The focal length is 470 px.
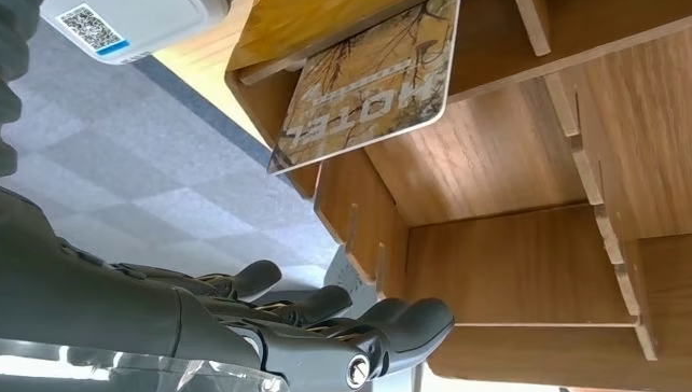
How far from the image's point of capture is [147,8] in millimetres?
182

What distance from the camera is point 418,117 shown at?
3.72 inches

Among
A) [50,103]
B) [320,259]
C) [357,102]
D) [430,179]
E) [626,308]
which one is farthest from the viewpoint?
[320,259]

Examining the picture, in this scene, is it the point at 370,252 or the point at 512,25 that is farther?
the point at 370,252

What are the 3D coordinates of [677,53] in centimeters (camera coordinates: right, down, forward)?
(10.3, -4.4, 14.7)

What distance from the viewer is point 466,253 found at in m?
0.22

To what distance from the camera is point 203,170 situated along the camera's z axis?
79.66 inches

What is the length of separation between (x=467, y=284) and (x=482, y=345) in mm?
32

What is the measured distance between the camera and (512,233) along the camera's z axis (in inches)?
8.18

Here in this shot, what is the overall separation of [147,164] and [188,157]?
0.26 meters

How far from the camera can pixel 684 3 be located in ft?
0.34

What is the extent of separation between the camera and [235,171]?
78.19 inches

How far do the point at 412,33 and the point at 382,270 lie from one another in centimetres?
12.3

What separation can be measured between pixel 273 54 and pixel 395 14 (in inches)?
1.73

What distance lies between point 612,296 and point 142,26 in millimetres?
213

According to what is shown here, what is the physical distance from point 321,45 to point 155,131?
183.6cm

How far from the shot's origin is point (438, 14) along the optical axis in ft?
0.37

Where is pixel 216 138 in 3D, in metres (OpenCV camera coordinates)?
(-0.501, -0.222, 1.772)

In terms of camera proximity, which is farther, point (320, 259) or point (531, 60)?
point (320, 259)

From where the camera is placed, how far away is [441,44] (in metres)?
0.10

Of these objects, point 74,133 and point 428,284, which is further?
point 74,133

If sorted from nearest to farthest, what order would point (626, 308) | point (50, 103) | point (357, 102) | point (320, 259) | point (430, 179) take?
point (357, 102) → point (626, 308) → point (430, 179) → point (50, 103) → point (320, 259)

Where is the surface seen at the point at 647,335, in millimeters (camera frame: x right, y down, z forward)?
(105, 49, 165)
